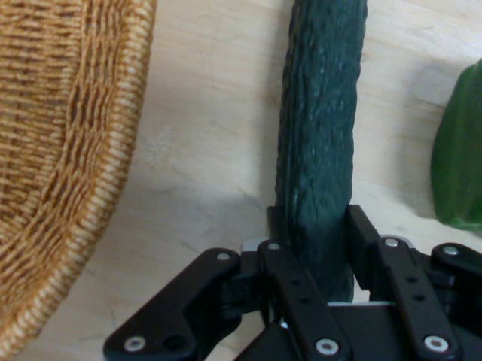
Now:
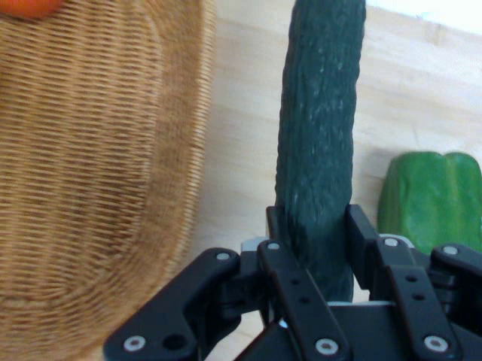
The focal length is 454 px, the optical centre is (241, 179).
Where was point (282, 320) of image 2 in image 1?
on the gripper
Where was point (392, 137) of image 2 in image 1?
[457, 42]
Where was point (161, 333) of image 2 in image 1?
on the gripper
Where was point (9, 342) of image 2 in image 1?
out of view
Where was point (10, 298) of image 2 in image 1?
out of view
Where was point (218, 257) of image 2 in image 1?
on the gripper
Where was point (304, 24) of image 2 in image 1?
moved
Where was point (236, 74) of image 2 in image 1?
out of view
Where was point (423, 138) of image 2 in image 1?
out of view
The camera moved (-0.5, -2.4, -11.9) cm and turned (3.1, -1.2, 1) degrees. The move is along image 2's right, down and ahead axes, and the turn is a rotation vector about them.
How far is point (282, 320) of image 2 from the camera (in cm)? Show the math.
Match in image 1: it moves with the camera, so can't triangulate
Depth ~ 11.1 cm
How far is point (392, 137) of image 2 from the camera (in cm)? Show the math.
Match in image 1: (457, 42)
Lens distortion: small
With the camera's turn undone = (457, 42) rotated by (-3.1, 1.2, -1) degrees = (463, 63)
Shift in y = 63 - 137 = -74 px
Pixels from centre = 63 - 179 = -116 px
Depth = (focal length * move down - pixels from centre * move ahead) / shift = (454 * (-2.4) - (-116) * (-11.9)) / (-74) = (-1089.6 - 1380.4) / (-74) = -2470 / (-74) = 33.4 cm
